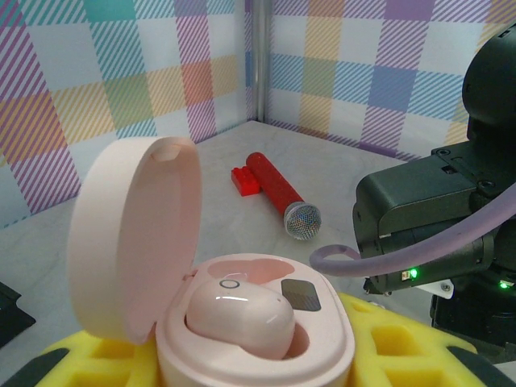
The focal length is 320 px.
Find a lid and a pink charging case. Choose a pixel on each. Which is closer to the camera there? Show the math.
Lid: pixel (130, 181), depth ≈ 4.7 cm
Pink charging case: pixel (147, 231), depth ≈ 7.0 cm
Comparison: 4.7 < 7.0
Closer to the camera: lid
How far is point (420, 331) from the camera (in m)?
0.066
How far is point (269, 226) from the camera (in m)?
0.464
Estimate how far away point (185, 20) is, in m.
0.629
